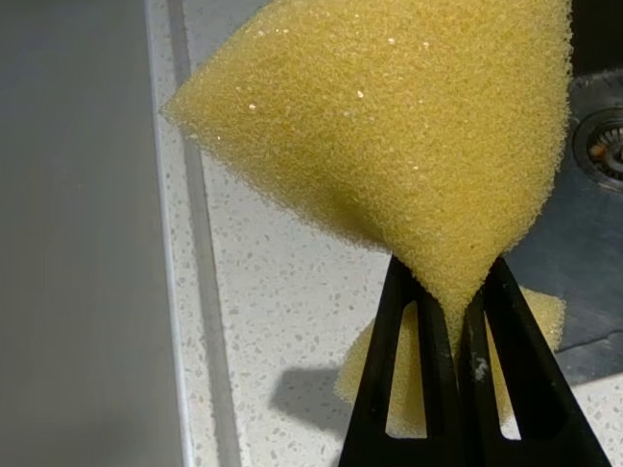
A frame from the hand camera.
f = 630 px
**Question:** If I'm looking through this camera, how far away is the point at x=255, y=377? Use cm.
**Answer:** 34.4cm

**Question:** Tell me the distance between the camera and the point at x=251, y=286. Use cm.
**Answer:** 37.4cm

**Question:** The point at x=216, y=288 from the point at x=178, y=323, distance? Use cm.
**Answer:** 6.0cm

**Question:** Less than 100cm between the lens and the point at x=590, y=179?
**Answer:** yes

